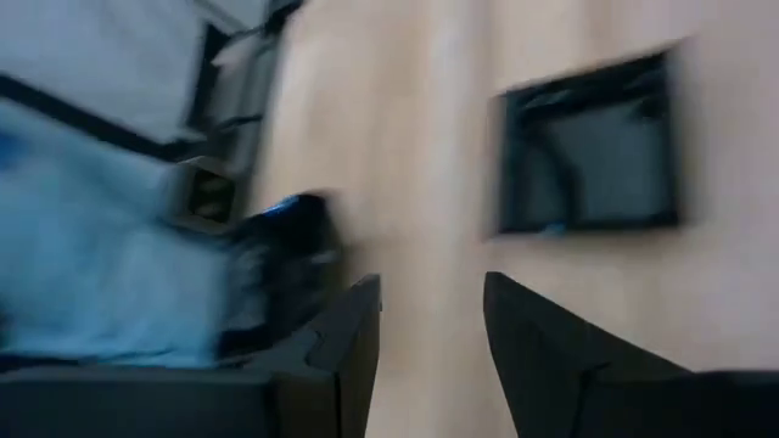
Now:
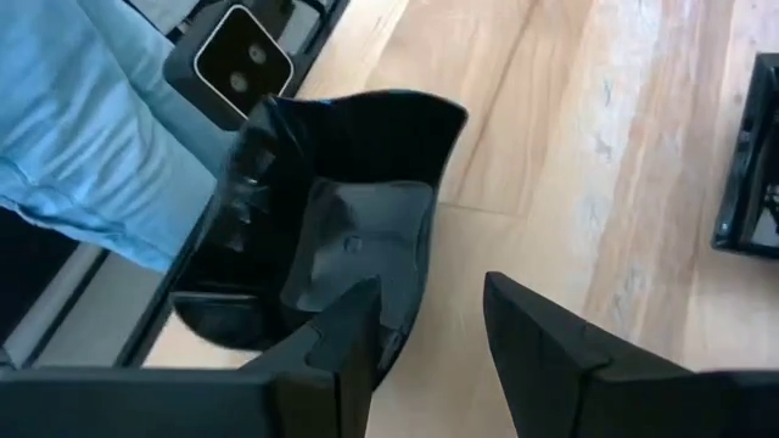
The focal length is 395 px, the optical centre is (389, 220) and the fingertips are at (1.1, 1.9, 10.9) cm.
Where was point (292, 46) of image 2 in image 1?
[239, 166]
